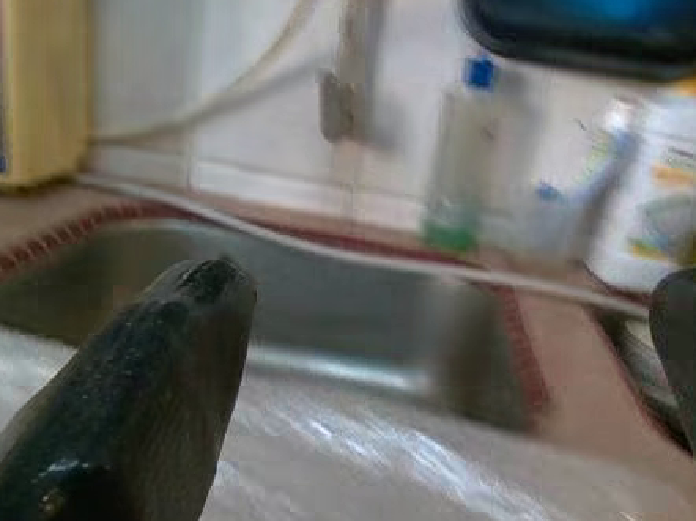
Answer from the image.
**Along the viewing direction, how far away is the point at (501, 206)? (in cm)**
71.2 cm.

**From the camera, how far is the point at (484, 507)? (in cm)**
28.4 cm.

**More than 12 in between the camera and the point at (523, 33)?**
Yes.

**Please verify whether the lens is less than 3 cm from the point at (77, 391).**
No.

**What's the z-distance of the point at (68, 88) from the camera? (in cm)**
64.9 cm.

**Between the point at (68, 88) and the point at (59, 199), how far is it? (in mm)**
113 mm.

